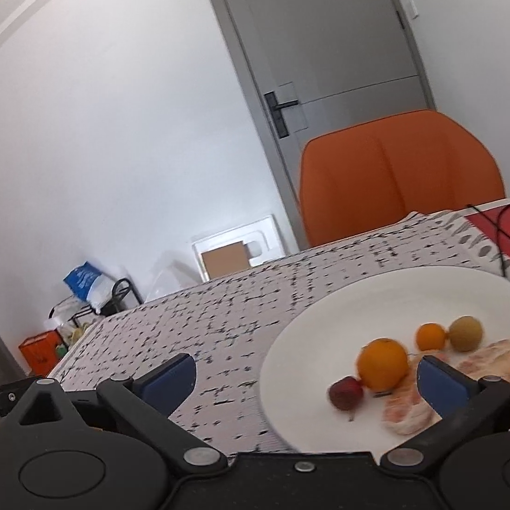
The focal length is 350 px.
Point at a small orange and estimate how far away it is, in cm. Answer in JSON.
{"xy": [383, 360], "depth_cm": 21.8}
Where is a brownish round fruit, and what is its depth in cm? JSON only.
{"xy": [466, 331], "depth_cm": 22.8}
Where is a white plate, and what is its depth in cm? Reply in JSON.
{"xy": [316, 349], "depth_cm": 28.1}
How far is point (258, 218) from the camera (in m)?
1.767
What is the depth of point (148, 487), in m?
0.044
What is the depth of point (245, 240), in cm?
178.1
